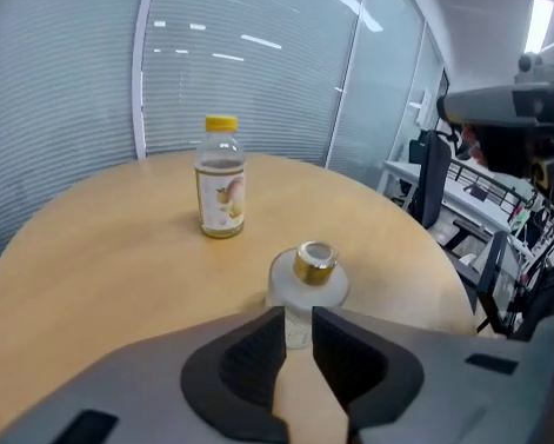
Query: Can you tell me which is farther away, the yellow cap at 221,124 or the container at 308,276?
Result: yellow cap
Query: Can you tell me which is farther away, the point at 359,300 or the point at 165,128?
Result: point at 165,128
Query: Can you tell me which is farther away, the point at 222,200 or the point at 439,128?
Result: point at 439,128
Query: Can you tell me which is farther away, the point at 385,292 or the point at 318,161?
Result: point at 318,161
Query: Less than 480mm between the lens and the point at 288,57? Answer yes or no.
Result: No
